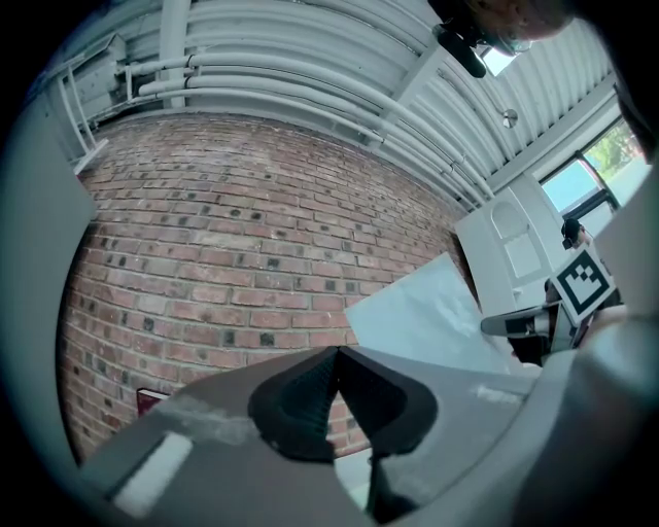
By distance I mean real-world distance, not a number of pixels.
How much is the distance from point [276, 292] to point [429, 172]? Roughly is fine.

1742 mm

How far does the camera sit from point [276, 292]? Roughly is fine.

449 mm

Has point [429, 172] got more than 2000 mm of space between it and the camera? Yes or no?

no

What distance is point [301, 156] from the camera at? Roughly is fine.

755 mm

